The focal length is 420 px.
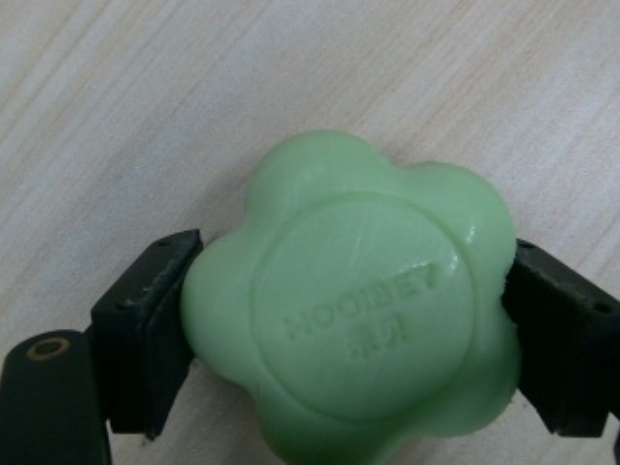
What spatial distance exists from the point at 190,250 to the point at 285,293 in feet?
0.08

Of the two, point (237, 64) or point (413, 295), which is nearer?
point (413, 295)

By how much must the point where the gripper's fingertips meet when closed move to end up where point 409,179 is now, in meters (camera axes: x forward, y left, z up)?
(-0.043, -0.009, 0.015)

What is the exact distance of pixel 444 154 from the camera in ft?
0.35

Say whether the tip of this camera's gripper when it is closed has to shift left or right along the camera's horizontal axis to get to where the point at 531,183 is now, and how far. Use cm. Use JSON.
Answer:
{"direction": "right", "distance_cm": 4.8}

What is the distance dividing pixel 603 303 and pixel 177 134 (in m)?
0.10

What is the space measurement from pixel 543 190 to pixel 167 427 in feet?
0.37

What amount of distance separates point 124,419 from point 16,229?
2.58 inches

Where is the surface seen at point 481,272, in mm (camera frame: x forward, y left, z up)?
(69, -28, -6)

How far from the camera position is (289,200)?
0.07m

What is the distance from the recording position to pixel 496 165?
0.11 meters

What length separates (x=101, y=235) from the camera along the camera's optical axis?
0.10 m

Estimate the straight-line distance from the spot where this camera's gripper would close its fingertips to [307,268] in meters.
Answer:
0.05

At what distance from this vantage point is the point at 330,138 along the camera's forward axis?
0.07 m

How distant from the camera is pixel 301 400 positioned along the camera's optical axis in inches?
2.65

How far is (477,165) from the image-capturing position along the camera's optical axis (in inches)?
4.22

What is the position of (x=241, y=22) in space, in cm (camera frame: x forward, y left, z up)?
(10.6, 1.8, 5.4)

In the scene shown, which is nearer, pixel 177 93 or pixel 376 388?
pixel 376 388

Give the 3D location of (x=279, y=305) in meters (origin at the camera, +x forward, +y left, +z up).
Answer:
(0.067, 0.005, -0.012)

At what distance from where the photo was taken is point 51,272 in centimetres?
10.4

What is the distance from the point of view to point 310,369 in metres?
0.07

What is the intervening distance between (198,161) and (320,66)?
0.04 metres

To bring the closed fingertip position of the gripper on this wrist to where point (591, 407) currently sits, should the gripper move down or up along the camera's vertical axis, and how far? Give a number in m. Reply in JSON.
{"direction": "down", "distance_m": 0.022}

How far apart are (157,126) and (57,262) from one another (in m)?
0.04

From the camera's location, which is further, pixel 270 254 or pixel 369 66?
pixel 369 66
